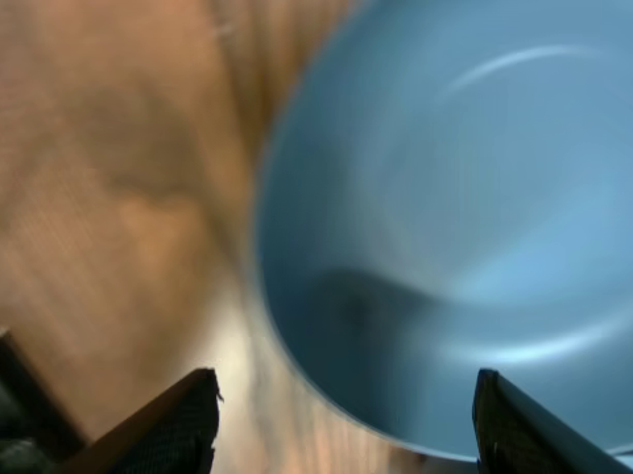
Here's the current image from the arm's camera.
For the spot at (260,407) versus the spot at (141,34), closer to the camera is the spot at (141,34).
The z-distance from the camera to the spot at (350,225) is 0.173 metres.
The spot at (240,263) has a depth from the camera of 0.196 metres.
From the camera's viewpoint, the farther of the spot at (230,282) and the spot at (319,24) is the spot at (230,282).
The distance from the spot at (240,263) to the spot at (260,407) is 0.099 metres.
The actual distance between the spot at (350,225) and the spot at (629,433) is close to 0.149 metres.
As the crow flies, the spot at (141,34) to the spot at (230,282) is 0.106 metres.
